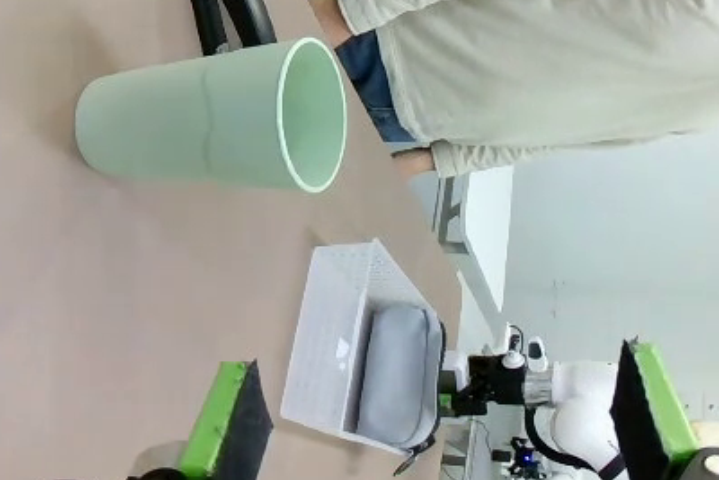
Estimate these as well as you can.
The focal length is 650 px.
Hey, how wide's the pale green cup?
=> Roughly 69 mm
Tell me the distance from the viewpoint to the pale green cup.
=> Roughly 325 mm
